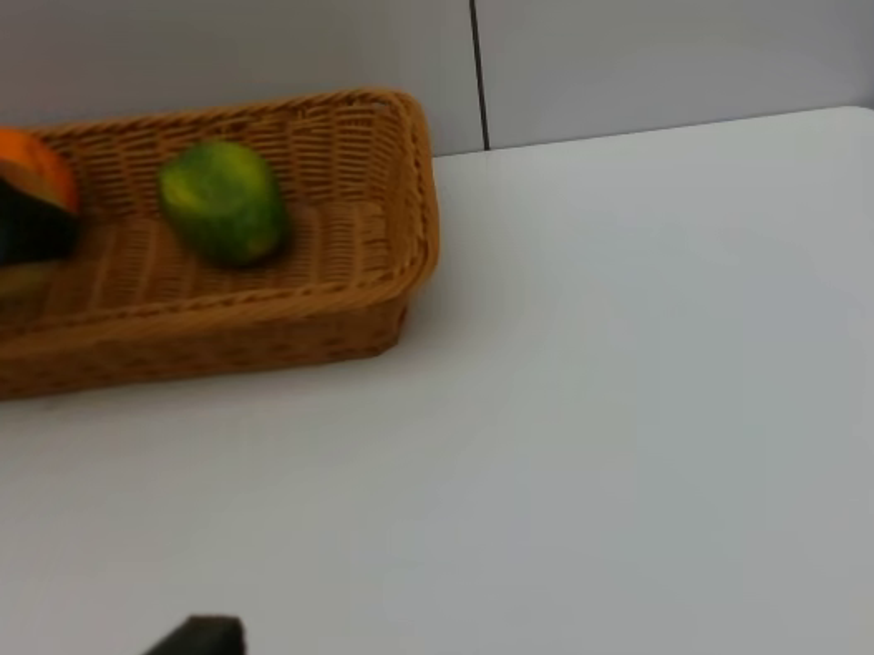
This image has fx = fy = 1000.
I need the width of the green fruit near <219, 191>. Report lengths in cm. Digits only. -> 6.1
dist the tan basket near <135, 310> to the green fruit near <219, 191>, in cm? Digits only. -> 9.7
